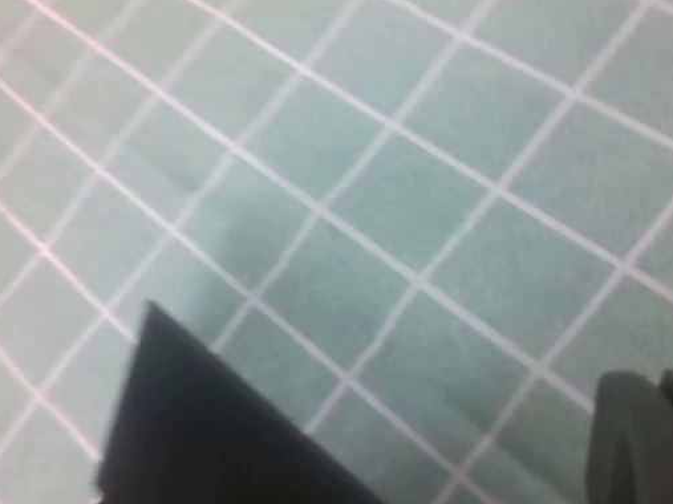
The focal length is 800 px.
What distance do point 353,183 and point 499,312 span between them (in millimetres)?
85

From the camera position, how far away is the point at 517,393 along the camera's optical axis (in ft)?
0.877

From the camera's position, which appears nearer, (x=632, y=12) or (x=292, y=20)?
(x=632, y=12)

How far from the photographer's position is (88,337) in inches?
13.78

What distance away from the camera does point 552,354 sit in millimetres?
268

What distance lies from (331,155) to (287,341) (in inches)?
3.22

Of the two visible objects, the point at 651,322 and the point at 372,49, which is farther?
the point at 372,49

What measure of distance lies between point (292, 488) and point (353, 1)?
23.2cm

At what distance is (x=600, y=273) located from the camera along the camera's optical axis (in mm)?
273

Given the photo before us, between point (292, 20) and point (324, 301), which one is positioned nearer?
point (324, 301)

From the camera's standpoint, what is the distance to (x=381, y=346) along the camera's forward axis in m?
0.294

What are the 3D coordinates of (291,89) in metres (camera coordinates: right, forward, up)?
(-0.020, 0.362, 0.072)

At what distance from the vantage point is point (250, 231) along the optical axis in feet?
1.113

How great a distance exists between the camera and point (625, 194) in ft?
0.924

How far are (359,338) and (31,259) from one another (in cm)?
17.6

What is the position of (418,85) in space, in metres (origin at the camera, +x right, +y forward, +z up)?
(0.034, 0.335, 0.069)

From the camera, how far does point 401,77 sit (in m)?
0.341

